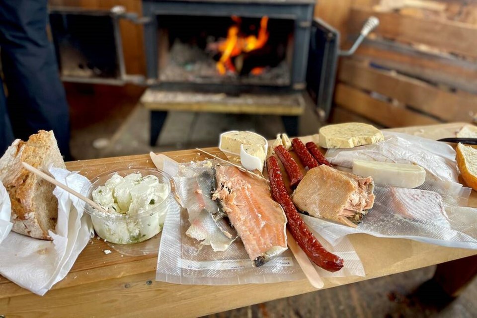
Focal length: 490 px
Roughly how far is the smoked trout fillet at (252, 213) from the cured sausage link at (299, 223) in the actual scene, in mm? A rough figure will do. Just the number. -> 62
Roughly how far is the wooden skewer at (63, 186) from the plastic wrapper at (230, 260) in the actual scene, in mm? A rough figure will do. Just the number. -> 219
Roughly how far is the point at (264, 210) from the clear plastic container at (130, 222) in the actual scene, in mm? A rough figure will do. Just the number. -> 171
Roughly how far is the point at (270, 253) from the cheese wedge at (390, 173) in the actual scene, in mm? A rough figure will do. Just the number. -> 222
